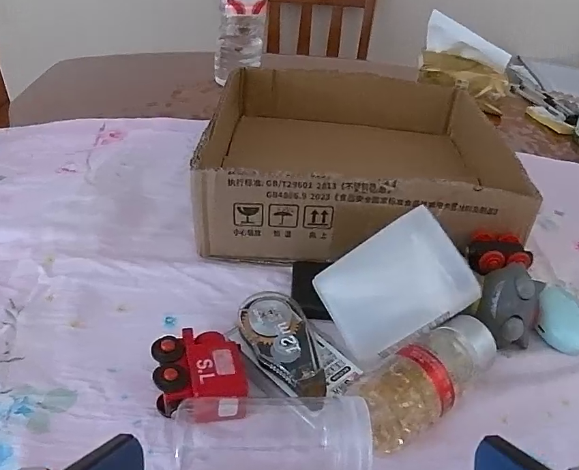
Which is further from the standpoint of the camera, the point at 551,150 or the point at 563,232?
the point at 551,150

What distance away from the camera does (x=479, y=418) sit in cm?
27.6

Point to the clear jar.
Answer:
(271,447)

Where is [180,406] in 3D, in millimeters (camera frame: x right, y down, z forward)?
(-58, 88, 250)

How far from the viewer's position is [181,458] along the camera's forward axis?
23.8 cm

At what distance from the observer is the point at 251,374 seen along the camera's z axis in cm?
29.2

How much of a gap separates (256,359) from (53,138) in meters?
0.39

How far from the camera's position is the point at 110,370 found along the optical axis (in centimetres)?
29.0

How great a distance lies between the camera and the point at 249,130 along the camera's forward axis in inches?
20.83

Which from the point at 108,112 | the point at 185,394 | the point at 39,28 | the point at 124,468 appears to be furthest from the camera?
the point at 39,28

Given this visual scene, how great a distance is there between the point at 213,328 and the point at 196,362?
0.192 ft

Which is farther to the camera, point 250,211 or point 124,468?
point 250,211

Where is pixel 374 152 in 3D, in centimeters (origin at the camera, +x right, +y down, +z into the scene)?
(8.7, -8.6, 51.6)

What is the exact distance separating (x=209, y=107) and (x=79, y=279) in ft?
1.09

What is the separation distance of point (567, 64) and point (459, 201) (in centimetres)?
146.4

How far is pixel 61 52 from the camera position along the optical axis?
1403 millimetres

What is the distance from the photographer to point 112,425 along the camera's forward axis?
0.849 feet

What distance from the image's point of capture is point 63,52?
1407mm

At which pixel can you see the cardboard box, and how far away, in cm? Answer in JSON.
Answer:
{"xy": [350, 216], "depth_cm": 35.1}
